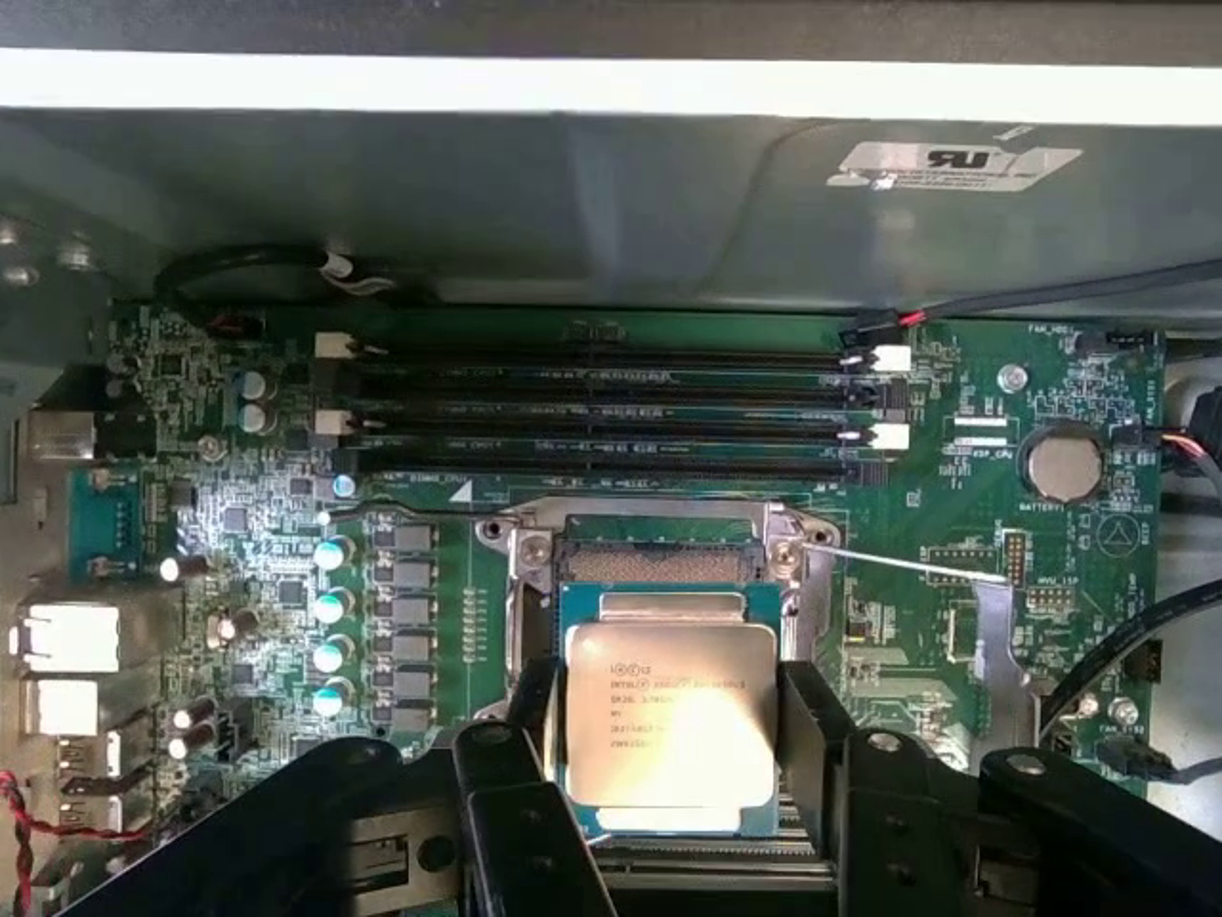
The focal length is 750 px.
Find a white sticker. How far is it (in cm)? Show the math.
Pixel: (944, 167)
Edge pixels: (841, 165), (1058, 169)
Apparent size = sqrt((1058 - 841)^2 + (169 - 165)^2) = 217 px
Real size ≈ 3.1 cm
Depth = focal length * real size / apparent size = 750 * 3.1 / 217 = 10.7 cm
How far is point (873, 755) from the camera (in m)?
0.100
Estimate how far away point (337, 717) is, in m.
0.223
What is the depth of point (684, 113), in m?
0.066
